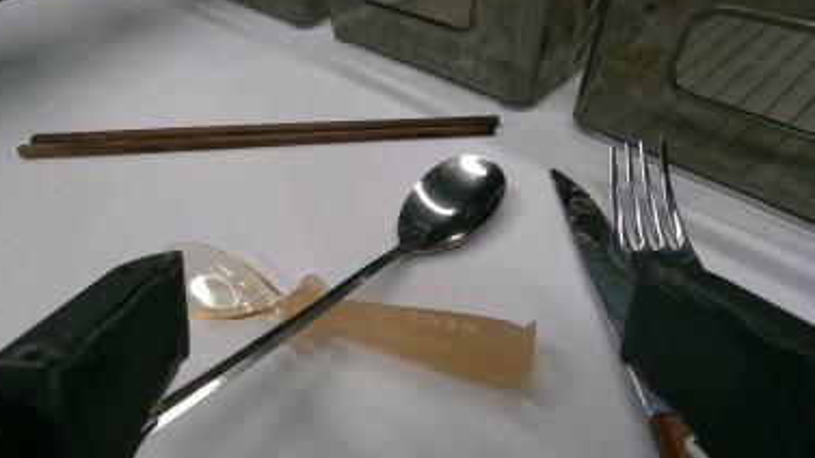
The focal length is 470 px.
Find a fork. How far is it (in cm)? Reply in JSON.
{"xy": [647, 225], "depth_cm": 16.9}
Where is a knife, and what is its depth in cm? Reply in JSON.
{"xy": [673, 446], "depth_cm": 11.5}
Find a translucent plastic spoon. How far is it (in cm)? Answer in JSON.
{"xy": [478, 346], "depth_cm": 13.5}
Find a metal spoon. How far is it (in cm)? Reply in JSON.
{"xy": [457, 195], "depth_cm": 18.3}
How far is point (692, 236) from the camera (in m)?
0.166
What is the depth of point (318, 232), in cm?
18.9
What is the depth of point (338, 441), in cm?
13.2
